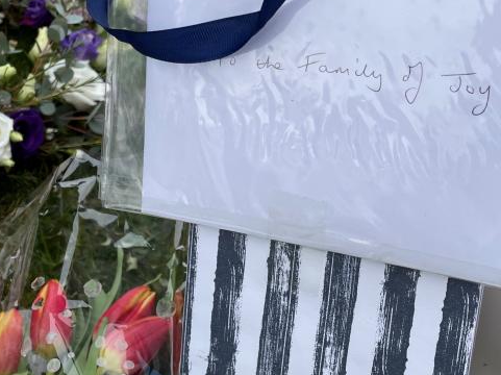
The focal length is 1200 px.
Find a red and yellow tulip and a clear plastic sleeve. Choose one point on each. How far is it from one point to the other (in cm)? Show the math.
Red and yellow tulip: pixel (51, 320), depth ≈ 61.6 cm
Clear plastic sleeve: pixel (416, 138), depth ≈ 58.2 cm
Offset across the image ≈ 20.5 cm
Depth offset = 61.6 - 58.2 = 3.4 cm
Straight-line distance = √(offset across the image² + depth offset²) = √(20.5² + 3.4²) = 20.8 cm
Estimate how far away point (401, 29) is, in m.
0.569
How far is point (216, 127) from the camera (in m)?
0.619
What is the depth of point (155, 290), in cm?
66.6
